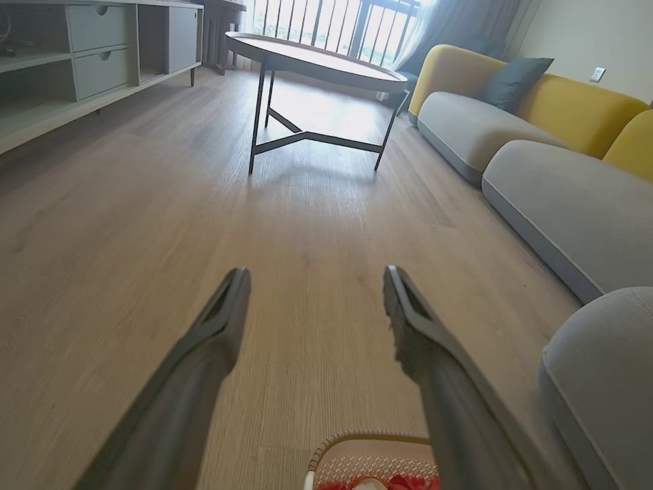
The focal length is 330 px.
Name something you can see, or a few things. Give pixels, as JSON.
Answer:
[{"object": "round coffee table", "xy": [315, 57]}]

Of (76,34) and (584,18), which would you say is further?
(584,18)

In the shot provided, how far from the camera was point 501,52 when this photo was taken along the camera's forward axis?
9.266ft

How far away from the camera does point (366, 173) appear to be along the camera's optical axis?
1636 mm

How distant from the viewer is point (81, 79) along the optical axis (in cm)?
108.9

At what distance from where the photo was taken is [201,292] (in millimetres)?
794

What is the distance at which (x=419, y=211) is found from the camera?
55.23 inches

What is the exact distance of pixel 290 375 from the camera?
2.191ft

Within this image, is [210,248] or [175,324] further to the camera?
[210,248]

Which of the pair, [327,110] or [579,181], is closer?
[579,181]

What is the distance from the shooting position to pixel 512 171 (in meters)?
1.46

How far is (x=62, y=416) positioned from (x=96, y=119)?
56.49 inches

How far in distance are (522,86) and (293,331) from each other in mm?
2330

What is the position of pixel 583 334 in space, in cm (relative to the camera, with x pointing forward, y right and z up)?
(59.9, 47.0, -16.4)

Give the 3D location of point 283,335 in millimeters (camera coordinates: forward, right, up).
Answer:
(745, -97, -200)

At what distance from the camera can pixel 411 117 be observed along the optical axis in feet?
8.91

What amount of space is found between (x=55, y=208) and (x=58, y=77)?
478 mm

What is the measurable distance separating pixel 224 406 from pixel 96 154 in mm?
1124
